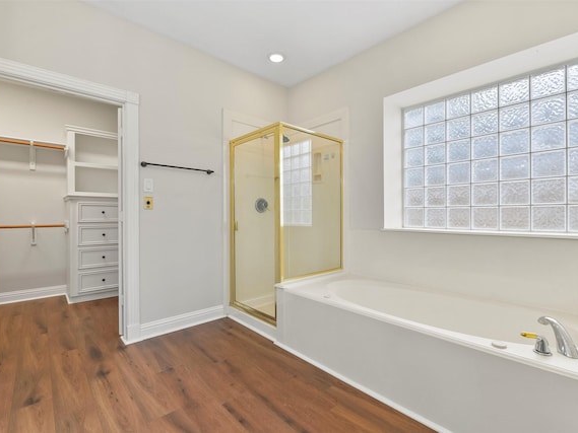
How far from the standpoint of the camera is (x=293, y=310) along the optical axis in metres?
2.09

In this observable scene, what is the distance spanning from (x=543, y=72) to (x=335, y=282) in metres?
2.09

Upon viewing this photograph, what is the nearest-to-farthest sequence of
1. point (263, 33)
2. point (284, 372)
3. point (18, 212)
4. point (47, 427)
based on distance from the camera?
point (47, 427) < point (284, 372) < point (263, 33) < point (18, 212)

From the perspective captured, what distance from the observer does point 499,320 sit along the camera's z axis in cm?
172

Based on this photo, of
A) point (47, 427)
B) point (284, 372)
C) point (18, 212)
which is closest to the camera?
point (47, 427)

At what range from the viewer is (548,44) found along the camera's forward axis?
63.4 inches

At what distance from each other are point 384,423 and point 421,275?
1180 mm

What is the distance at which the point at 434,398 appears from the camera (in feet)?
4.23

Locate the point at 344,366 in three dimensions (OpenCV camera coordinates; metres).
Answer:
(0.35, 0.93, 1.69)

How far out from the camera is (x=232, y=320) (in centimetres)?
266

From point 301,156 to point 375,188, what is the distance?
743 mm

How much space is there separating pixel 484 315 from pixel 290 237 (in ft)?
5.00

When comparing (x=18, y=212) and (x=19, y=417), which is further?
(x=18, y=212)

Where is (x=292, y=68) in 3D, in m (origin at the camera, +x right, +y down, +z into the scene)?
(0.03, -1.54, 2.88)

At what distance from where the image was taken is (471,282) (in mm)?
1918

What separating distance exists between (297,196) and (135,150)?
1385 millimetres

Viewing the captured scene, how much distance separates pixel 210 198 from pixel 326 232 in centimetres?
118

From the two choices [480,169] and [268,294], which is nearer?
[480,169]

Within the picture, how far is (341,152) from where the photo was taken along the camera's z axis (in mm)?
2722

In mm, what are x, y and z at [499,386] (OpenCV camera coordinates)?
(859, 696, 1104)

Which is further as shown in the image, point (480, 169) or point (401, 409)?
point (480, 169)

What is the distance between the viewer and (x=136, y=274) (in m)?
2.25

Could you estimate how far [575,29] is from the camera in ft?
5.02
